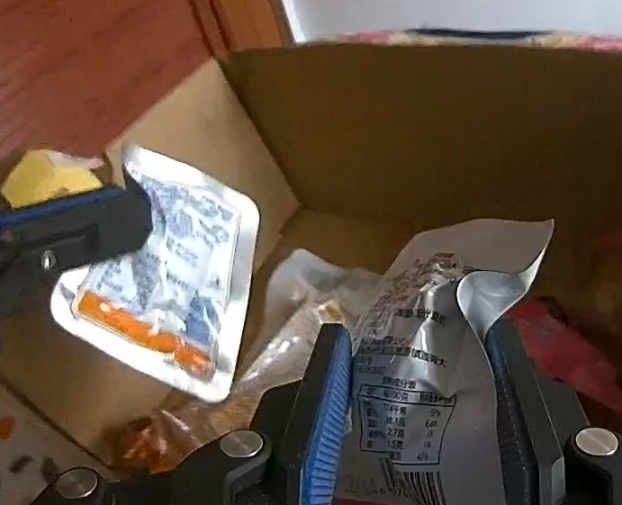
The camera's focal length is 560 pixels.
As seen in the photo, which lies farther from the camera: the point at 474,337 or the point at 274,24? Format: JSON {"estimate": "point at 274,24"}
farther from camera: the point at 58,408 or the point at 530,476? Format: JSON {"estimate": "point at 58,408"}
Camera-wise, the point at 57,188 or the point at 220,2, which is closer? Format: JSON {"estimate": "point at 57,188"}
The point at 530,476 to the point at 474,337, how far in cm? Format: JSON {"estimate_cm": 4.0}
